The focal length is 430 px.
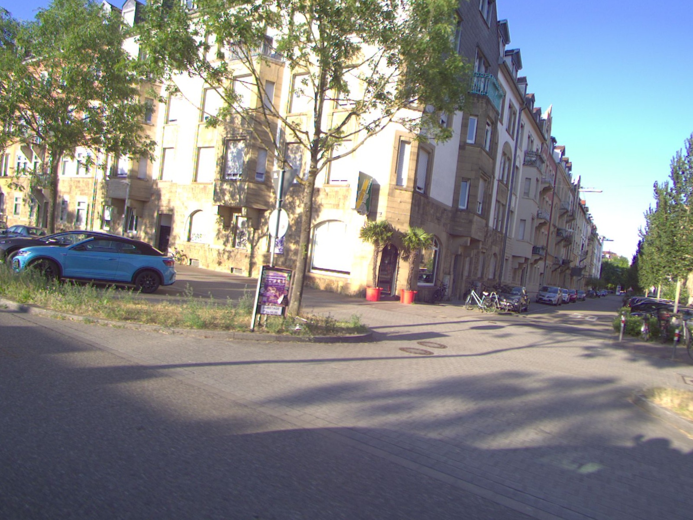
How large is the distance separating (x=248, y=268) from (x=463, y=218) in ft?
39.5

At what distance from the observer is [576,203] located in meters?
68.4

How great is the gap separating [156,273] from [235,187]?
999cm

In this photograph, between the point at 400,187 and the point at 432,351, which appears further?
the point at 400,187

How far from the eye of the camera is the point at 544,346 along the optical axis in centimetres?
1187

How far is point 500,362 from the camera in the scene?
370 inches

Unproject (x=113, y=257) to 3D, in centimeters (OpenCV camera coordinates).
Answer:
(-695, -6, 1318)

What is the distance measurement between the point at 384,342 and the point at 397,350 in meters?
0.91

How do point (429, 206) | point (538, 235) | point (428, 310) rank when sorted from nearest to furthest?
point (428, 310)
point (429, 206)
point (538, 235)

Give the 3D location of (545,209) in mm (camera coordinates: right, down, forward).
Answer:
(21929, -5408, 46146)

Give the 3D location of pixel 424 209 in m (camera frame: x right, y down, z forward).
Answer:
(3.75, -2.34, 20.37)

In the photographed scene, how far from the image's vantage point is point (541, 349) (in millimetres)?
11337

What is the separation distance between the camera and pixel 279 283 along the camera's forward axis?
844 centimetres

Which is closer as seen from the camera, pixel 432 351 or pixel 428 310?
pixel 432 351

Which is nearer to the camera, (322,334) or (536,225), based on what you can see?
(322,334)

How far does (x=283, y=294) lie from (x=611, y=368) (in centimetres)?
784

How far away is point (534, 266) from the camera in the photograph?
44087 millimetres

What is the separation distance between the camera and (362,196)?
18714 millimetres

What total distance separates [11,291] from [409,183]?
1452 centimetres

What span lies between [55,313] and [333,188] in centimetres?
1435

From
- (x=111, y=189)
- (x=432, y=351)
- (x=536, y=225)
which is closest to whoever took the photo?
(x=432, y=351)

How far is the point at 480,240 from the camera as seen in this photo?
24.8 metres

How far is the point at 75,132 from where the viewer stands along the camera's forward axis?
16.4 meters
